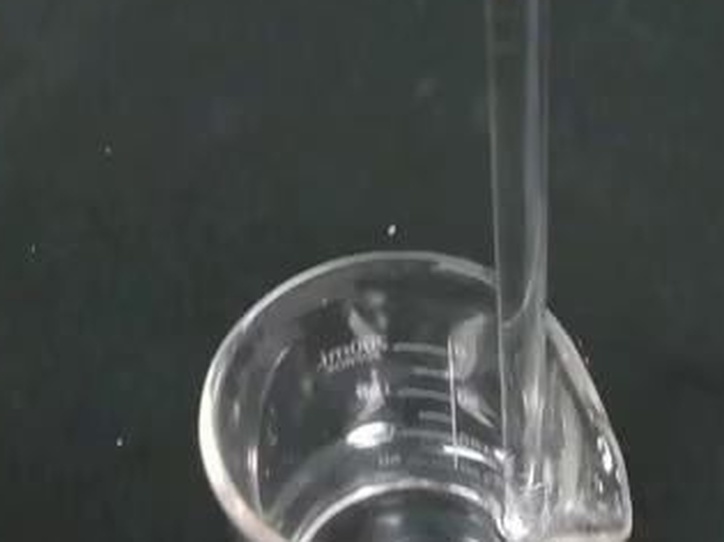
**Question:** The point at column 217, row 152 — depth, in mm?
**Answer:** 405

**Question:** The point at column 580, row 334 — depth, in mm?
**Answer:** 360

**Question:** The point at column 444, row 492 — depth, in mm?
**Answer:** 309

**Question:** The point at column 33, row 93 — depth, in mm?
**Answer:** 425

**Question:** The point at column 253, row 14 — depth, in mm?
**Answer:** 439

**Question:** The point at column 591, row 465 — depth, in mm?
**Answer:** 239

